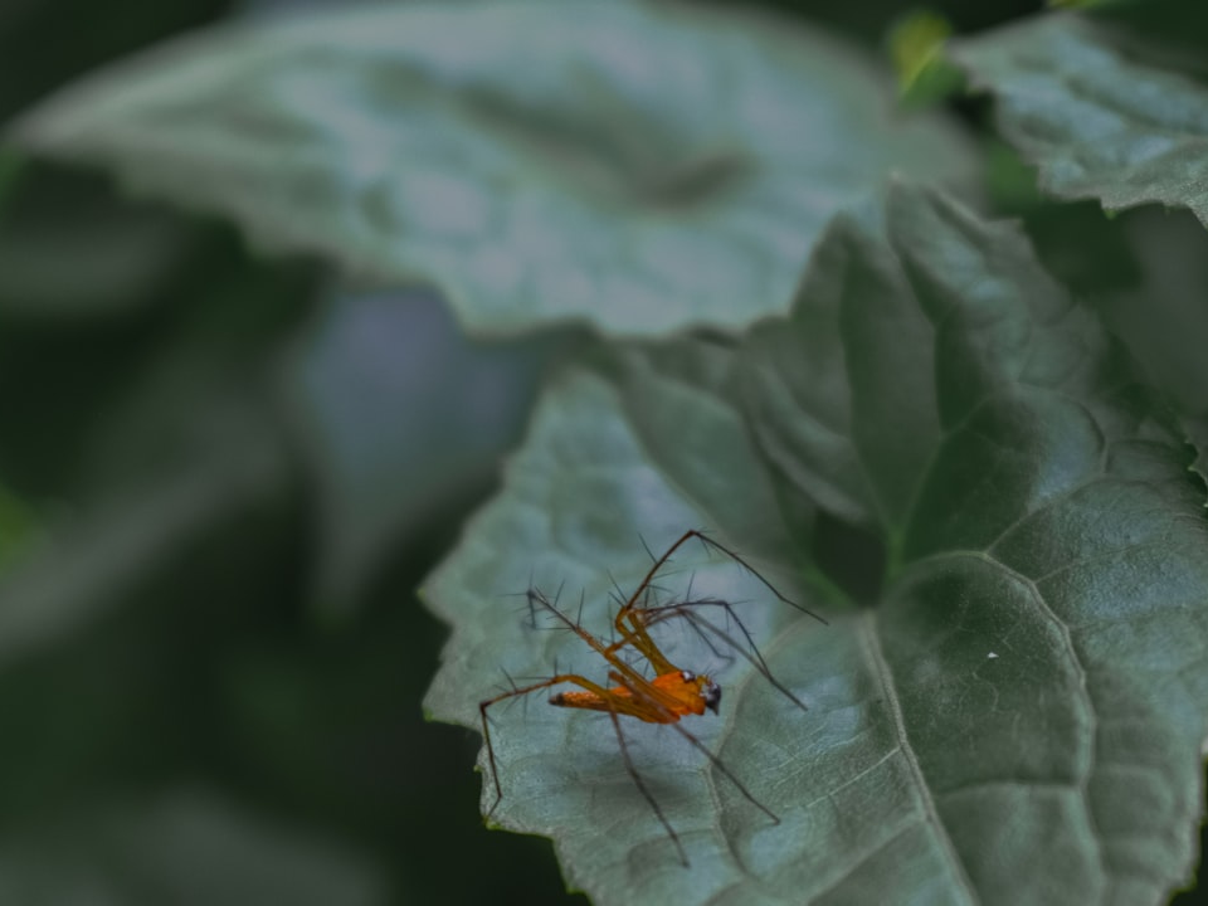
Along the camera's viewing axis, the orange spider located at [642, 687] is 4 in out.
